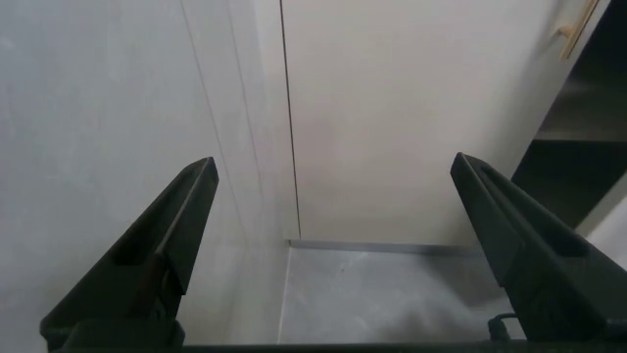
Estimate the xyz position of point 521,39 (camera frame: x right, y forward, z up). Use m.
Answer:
(0.267, 0.401, 0.178)

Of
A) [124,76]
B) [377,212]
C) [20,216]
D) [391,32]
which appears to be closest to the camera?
[20,216]

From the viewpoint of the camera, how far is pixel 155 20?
0.178 m

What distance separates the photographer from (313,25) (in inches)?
16.06

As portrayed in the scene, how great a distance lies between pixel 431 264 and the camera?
0.793 m

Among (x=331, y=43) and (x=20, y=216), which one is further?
(x=331, y=43)

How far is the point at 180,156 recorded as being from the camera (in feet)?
0.707

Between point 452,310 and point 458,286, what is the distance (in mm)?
62

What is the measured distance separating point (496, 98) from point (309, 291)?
54.9 cm

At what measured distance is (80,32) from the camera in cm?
12.8

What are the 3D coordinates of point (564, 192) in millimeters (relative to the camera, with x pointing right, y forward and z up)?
(478, 595, -24)

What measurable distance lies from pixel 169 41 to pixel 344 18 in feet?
0.883

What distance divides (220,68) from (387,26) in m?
0.233

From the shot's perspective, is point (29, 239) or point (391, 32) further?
point (391, 32)

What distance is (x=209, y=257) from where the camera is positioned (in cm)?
27.9

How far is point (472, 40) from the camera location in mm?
404

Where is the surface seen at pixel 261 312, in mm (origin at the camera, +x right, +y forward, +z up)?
(-78, 495, -205)

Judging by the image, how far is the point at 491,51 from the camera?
41.3 cm

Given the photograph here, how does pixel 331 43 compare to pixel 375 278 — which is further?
pixel 375 278

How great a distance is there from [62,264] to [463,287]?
31.69 inches

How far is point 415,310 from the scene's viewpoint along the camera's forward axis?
0.717 meters

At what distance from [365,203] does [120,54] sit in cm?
53.9

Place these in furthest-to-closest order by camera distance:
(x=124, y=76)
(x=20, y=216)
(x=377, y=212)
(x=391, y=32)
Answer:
(x=377, y=212) > (x=391, y=32) > (x=124, y=76) > (x=20, y=216)
